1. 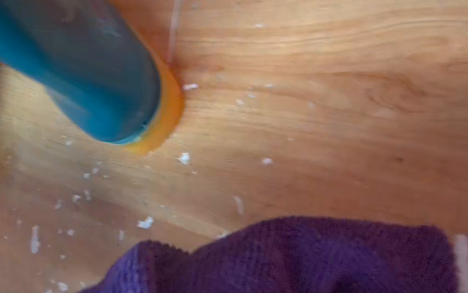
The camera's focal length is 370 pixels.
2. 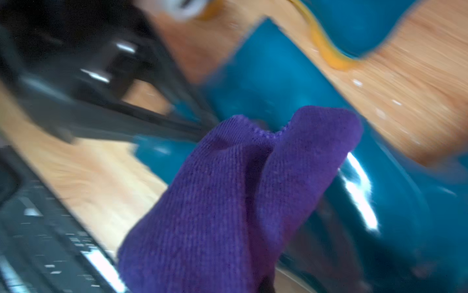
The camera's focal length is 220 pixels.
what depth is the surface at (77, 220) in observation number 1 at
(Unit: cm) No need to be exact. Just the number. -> 25
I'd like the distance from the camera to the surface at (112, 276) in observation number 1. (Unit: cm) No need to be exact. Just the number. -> 7
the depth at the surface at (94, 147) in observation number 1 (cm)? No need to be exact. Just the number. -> 26
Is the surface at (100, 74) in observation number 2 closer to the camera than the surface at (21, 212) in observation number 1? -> Yes.
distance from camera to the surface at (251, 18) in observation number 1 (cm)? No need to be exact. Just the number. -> 23
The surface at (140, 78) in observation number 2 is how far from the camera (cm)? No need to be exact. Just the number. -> 13
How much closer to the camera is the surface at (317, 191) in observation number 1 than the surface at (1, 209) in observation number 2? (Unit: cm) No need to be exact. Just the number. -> 5
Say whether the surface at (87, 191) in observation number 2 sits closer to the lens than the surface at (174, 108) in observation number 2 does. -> No.
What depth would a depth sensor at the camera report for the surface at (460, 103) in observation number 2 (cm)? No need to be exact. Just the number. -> 25
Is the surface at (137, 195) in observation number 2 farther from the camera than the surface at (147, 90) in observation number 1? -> Yes.
